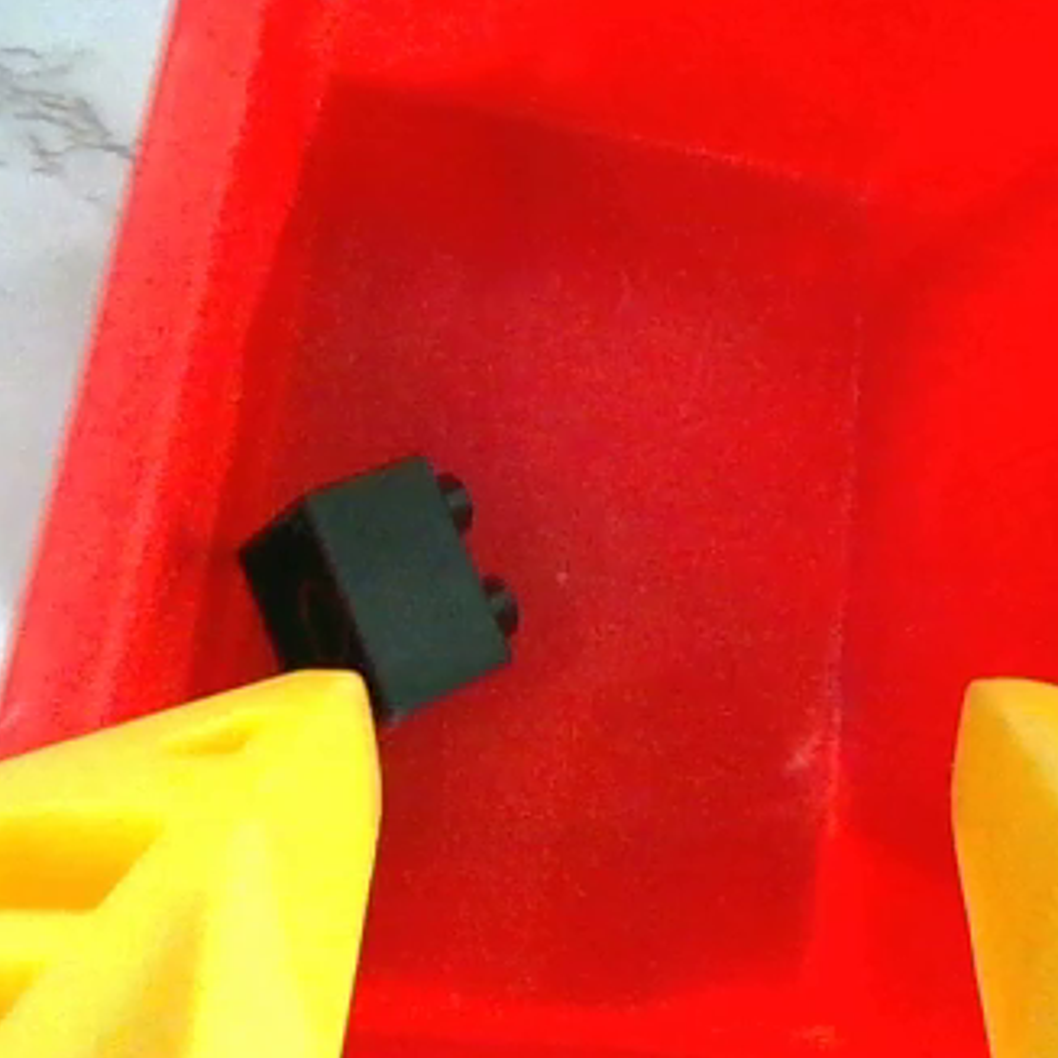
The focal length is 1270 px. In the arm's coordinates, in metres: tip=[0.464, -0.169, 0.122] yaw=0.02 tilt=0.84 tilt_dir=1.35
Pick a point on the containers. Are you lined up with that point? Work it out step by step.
Containers: pixel (160, 325)
Spot straight below the gripper: (490, 731)
Offset right in the image ≈ -0.044 m
Offset up in the image ≈ 0.039 m
Image right, in the arm's axes = (cos(yaw), sin(yaw)) = (cos(0.02), sin(0.02)) = (1.000, 0.020)
Image up, in the arm's axes = (-sin(yaw), cos(yaw)) = (-0.020, 1.000)
Move = offset right × image right + offset up × image up = -0.044 × (1.000, 0.020) + 0.039 × (-0.020, 1.000) = (-0.045, 0.038) m
Goal = tip + move = (0.464, -0.169) + (-0.045, 0.038) = (0.419, -0.131) m
Distance to move = √((-0.045)² + 0.038²) = 0.059 m
Lined up (within 0.02 m)? 0.059 ≥ 0.02, so no
